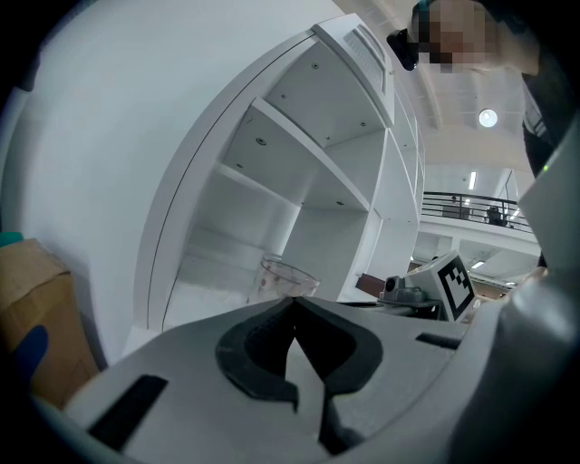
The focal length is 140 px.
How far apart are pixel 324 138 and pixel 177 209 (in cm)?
46.3

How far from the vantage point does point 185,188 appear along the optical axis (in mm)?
94

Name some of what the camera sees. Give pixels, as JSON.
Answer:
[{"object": "cup", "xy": [288, 279]}]

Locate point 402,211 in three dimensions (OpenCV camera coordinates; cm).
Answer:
(61.5, -11.1, 63.0)

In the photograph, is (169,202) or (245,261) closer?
(169,202)

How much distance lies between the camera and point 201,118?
0.083 m

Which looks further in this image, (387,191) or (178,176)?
(387,191)

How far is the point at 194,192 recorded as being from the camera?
0.101 m

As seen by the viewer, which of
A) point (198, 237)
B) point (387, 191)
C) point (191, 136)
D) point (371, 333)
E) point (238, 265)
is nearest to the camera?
point (371, 333)

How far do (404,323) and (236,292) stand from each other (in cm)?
25.7

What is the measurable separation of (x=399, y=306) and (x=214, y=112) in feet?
0.863

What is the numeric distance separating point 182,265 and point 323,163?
0.302 meters

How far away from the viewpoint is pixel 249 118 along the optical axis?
0.120 metres

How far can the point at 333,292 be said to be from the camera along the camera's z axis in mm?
249

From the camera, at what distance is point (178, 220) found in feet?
0.323

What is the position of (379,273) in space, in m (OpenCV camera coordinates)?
(0.562, 0.266, 0.768)

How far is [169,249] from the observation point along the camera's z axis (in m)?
0.097

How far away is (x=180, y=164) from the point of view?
0.279 ft
